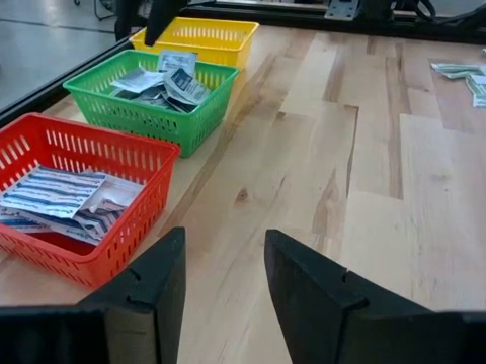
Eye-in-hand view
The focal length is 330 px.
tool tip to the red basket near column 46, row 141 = 24.3 cm
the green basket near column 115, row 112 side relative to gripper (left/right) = left
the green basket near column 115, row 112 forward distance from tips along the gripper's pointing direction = 23.9 cm
